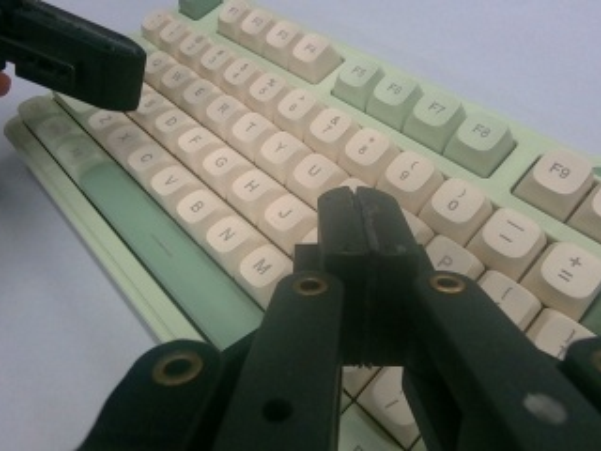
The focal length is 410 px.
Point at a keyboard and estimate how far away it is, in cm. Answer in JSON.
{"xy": [278, 117], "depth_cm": 16.4}
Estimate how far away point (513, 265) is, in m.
0.117
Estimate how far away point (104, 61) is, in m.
0.137
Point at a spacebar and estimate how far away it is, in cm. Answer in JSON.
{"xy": [218, 305], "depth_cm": 12.9}
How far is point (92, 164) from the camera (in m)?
0.170
